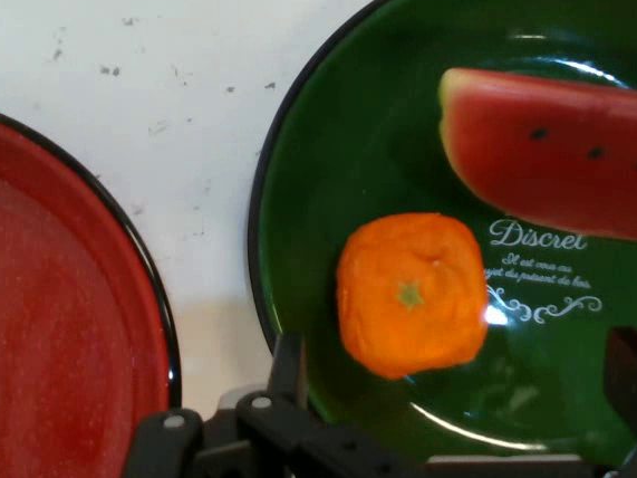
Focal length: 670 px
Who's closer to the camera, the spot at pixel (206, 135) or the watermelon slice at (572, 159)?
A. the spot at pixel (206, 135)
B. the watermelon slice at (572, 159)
B

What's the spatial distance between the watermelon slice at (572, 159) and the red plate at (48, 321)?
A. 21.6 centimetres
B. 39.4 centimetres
A

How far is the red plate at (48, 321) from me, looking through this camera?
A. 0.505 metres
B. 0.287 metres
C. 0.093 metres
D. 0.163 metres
B

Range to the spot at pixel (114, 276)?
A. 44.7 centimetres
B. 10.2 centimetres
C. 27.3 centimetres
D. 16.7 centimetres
C

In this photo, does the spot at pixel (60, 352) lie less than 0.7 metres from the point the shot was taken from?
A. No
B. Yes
B

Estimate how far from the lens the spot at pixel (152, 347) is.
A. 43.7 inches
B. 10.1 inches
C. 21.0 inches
B

